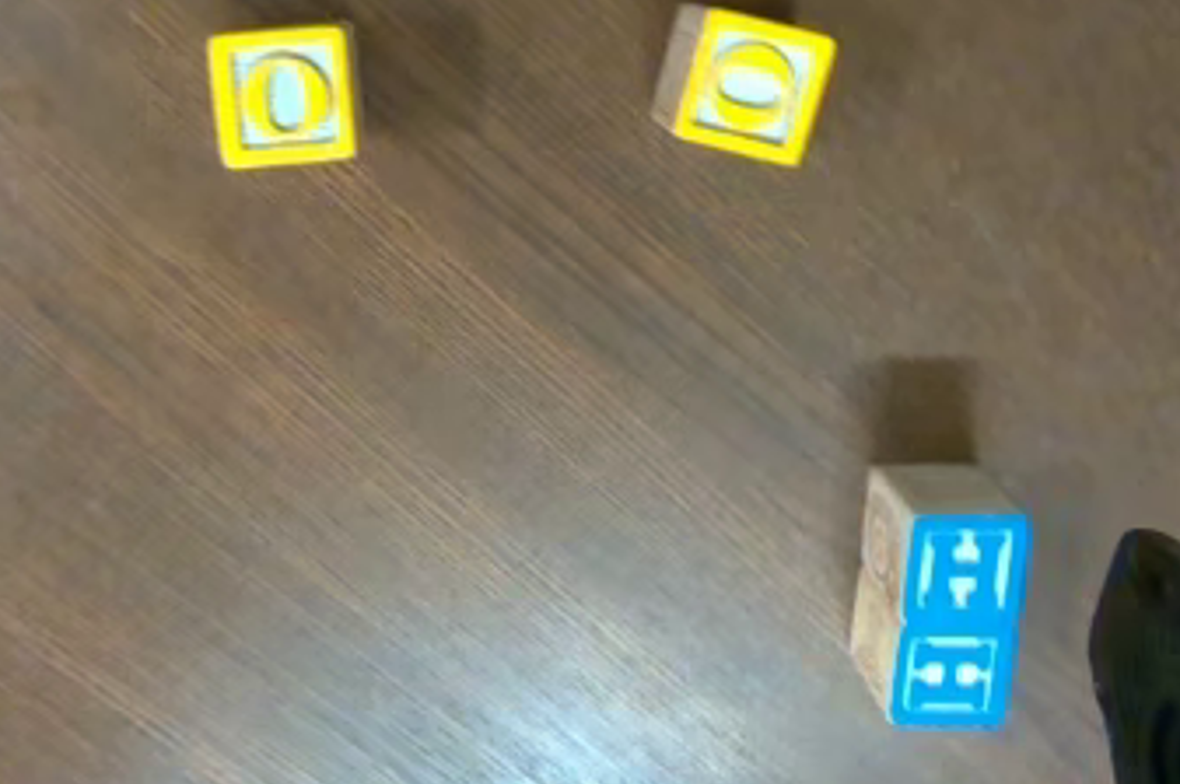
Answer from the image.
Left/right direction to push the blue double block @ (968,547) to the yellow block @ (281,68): left.
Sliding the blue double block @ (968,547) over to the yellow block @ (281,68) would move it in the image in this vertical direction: up.
